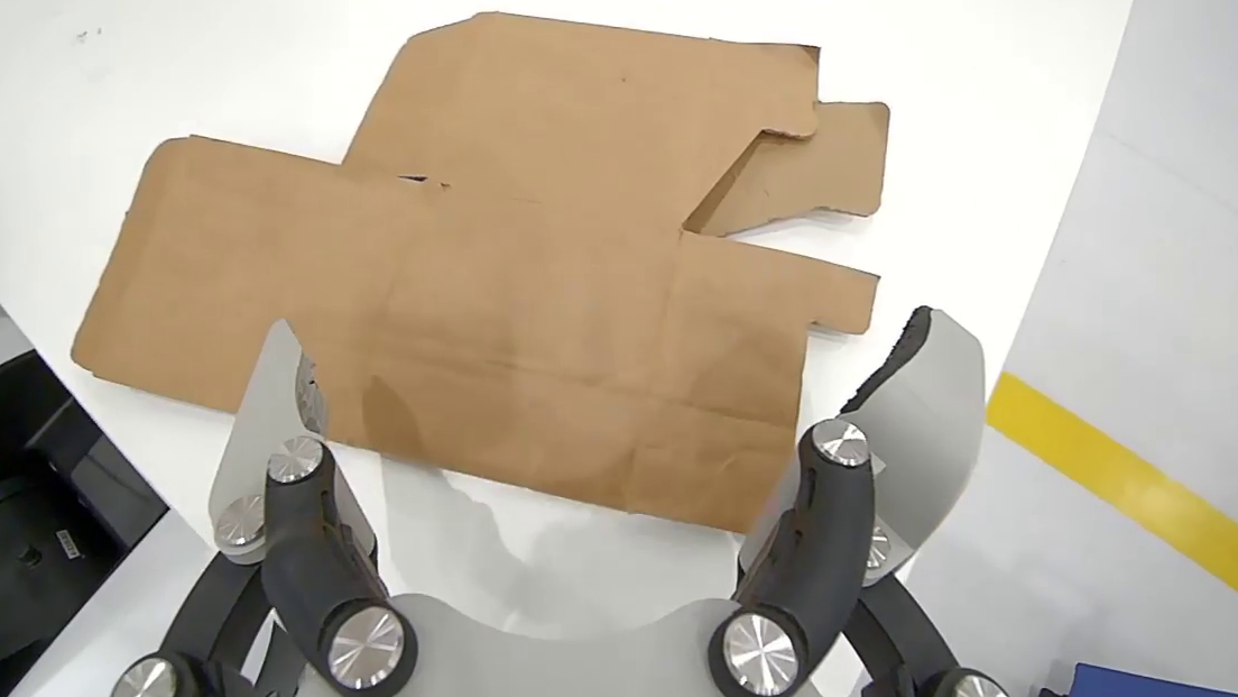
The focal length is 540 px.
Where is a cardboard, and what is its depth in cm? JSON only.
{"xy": [510, 289], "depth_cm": 15.9}
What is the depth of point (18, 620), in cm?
44.2
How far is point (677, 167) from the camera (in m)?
0.174
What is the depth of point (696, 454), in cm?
13.9
